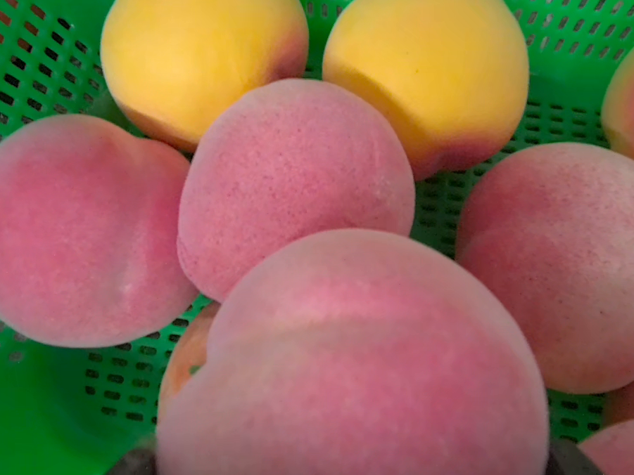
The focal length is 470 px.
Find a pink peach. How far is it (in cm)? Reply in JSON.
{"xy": [350, 402], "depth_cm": 7.5}
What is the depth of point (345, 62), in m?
0.170
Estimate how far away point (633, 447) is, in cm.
10.8
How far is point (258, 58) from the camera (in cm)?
17.4
